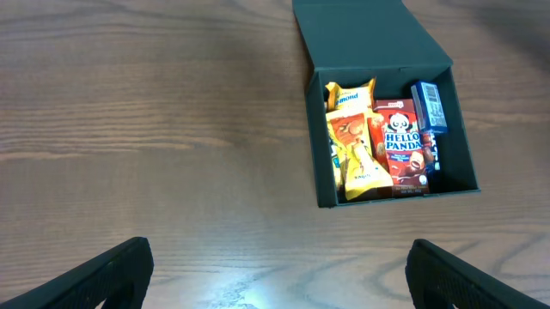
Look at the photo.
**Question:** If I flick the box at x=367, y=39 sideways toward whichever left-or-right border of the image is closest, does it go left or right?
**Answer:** right

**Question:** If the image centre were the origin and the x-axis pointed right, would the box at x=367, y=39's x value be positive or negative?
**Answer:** positive

